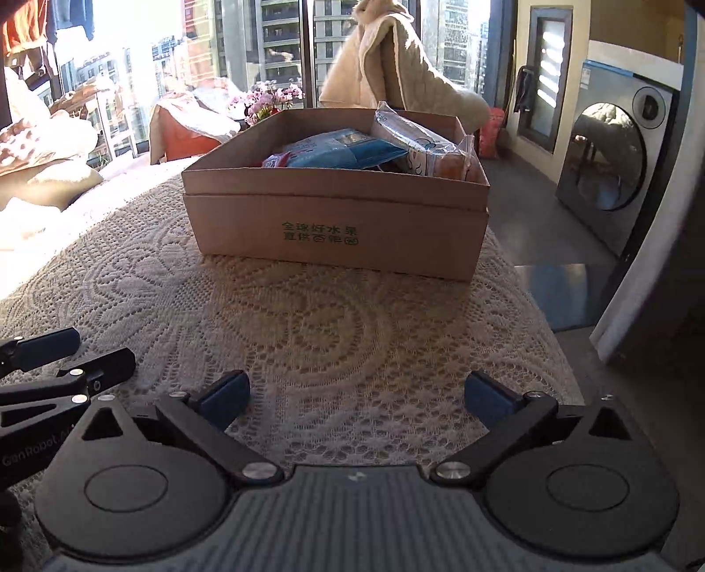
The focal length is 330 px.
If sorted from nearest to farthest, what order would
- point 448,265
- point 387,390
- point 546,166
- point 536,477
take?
point 536,477
point 387,390
point 448,265
point 546,166

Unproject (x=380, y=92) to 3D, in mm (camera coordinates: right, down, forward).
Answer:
(105, -934, 1284)

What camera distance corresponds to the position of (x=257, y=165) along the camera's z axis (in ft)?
0.947

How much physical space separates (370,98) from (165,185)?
1.307 m

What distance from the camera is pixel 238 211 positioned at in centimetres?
19.6

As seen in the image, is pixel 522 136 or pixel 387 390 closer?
pixel 387 390

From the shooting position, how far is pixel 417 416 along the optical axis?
0.455 feet

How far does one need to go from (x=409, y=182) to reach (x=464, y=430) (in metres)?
0.127

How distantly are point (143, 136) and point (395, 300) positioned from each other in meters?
2.570

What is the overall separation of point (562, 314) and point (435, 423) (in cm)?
97.9

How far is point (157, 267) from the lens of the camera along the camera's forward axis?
0.216 meters

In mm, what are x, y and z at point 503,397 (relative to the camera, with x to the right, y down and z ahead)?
(48, 32, 96)

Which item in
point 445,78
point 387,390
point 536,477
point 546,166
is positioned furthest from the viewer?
point 546,166

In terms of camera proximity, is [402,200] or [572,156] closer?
[402,200]

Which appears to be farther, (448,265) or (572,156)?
(572,156)

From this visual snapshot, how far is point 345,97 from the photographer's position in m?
1.545

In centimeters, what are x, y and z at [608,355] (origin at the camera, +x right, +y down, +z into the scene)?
(70.1, 16.3, 70.8)

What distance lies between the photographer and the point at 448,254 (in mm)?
192

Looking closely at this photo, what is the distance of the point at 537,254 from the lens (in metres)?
1.134

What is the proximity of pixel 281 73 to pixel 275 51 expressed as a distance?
0.203m

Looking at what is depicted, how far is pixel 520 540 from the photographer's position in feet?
0.118

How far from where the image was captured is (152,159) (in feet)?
4.528

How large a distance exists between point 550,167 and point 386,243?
1911 mm
